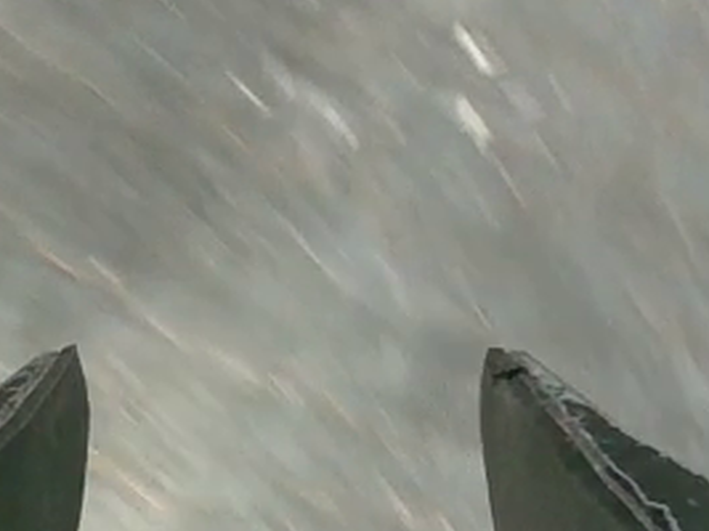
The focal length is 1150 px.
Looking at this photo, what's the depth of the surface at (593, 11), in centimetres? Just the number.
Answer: 38.6
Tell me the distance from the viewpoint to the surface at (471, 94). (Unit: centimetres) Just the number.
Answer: 38.0
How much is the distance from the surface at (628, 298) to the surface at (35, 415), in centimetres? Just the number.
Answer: 26.7
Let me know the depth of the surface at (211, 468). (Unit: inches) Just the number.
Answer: 13.8
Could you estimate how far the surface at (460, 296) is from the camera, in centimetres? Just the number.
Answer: 36.3
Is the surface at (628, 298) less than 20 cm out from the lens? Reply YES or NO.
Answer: NO
